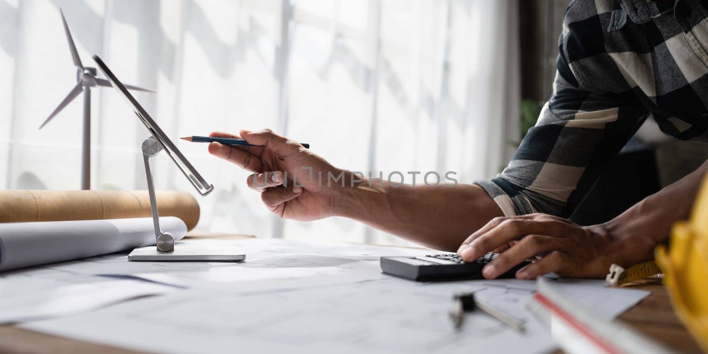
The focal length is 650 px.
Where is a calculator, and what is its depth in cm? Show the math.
Location: (440, 267)
Opposite edges: (381, 267), (528, 262)
Apparent size = √((528 - 381)² + (267 - 262)²) = 147 px
True size ≈ 16.0 cm
Distance = focal length · true size / apparent size = 650 · 16.0 / 147 = 70.7 cm
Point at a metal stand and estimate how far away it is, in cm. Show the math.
Location: (166, 236)
Opposite edges: (142, 141), (190, 259)
Apparent size = √((190 - 142)² + (259 - 141)²) = 127 px
True size ≈ 16.0 cm
Distance = focal length · true size / apparent size = 650 · 16.0 / 127 = 81.9 cm
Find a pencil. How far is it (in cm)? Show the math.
Location: (226, 141)
Opposite edges: (181, 138), (309, 147)
Apparent size = √((309 - 181)² + (147 - 138)²) = 128 px
True size ≈ 17.4 cm
Distance = focal length · true size / apparent size = 650 · 17.4 / 128 = 88.4 cm
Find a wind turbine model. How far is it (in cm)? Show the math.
Location: (83, 86)
Opposite edges: (59, 9), (88, 188)
Apparent size = √((88 - 59)² + (188 - 9)²) = 181 px
True size ≈ 27.5 cm
Distance = focal length · true size / apparent size = 650 · 27.5 / 181 = 98.8 cm
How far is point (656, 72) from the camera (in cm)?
100.1
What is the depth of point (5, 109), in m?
1.16
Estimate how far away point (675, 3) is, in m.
0.93
